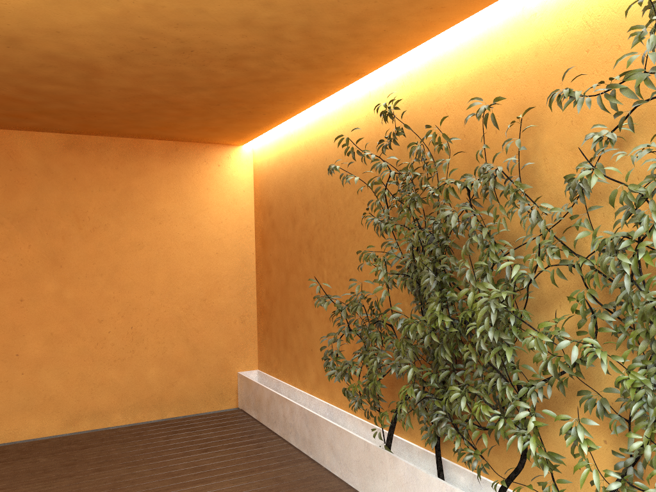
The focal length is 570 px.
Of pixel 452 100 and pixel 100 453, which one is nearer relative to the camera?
pixel 452 100

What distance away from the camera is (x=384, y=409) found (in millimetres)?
4215

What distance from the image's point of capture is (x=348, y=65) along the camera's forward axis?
3896 mm

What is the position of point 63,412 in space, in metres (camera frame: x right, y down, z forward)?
(-2.63, 1.65, 5.65)

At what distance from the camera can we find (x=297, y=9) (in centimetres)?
300

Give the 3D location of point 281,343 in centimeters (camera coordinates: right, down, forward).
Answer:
(-49, 102, 595)

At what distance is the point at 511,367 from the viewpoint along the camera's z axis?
2.75 metres

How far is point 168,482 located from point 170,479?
47 mm

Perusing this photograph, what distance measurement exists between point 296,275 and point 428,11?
10.1 feet

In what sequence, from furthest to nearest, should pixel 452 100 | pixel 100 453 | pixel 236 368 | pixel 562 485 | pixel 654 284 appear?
1. pixel 236 368
2. pixel 100 453
3. pixel 452 100
4. pixel 562 485
5. pixel 654 284

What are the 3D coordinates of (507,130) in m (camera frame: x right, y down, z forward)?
(0.97, -0.63, 3.07)

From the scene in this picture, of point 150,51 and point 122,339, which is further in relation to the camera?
point 122,339

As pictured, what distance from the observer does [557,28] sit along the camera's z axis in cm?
277

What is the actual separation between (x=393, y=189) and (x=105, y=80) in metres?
2.21

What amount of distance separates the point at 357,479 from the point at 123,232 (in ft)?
11.5

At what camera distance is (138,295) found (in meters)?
6.00

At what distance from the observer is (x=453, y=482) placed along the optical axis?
137 inches

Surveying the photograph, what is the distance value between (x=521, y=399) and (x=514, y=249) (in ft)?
2.43

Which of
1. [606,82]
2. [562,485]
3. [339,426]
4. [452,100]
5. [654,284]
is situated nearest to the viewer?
[654,284]

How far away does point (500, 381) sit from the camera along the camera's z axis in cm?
263

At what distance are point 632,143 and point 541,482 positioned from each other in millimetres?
1592

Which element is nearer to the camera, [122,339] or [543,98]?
[543,98]

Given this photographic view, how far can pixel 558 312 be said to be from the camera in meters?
2.79
